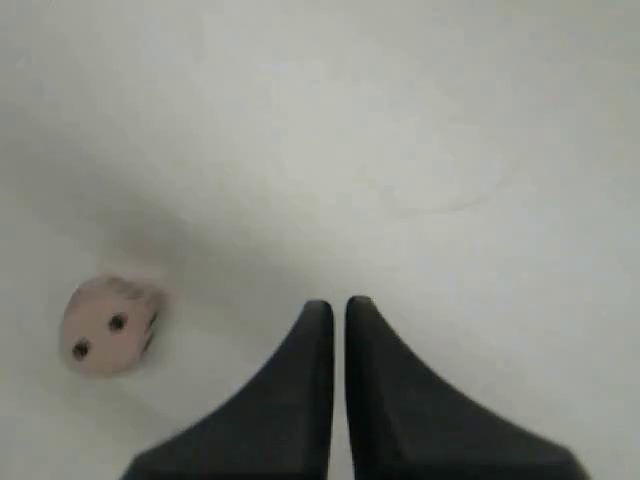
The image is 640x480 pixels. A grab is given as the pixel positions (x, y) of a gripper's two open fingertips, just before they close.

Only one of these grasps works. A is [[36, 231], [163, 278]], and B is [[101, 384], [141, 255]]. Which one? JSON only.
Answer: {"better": "B", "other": "slips"}

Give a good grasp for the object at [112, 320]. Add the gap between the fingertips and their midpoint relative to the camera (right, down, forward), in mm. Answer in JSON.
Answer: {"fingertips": [[59, 271], [170, 359]], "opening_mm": 57, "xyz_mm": [-83, 39, 204]}

